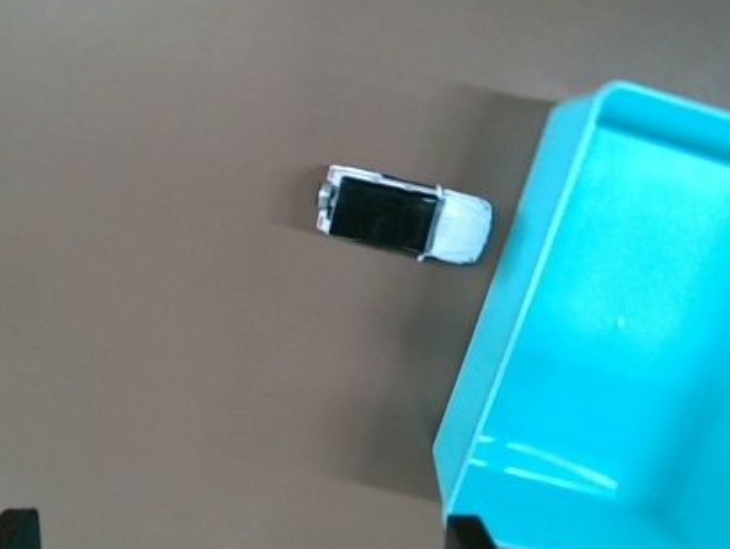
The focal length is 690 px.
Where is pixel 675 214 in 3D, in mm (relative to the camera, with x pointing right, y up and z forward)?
(240, 47, 561)

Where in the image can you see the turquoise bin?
(504,384)

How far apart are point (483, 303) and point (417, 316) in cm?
5.4

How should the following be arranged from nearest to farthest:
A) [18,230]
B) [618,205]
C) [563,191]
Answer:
1. [563,191]
2. [18,230]
3. [618,205]

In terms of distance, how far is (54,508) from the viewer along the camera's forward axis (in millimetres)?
571

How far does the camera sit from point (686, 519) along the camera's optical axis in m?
0.582

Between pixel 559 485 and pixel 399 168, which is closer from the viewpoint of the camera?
pixel 399 168

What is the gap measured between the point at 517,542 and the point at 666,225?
0.882 feet

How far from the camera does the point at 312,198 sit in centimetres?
53.5

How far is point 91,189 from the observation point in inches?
20.25

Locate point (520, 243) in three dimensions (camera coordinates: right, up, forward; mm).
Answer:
(107, 22, 494)

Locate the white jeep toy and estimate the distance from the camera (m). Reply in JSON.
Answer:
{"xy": [401, 216], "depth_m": 0.502}

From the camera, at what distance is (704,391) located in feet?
1.956

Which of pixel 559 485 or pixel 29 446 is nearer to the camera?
pixel 29 446

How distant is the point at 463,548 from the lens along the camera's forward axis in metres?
0.133

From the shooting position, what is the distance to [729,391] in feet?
1.902

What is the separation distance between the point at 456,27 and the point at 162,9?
0.709ft

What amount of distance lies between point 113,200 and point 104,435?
199 mm

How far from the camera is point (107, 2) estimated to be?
48.6cm
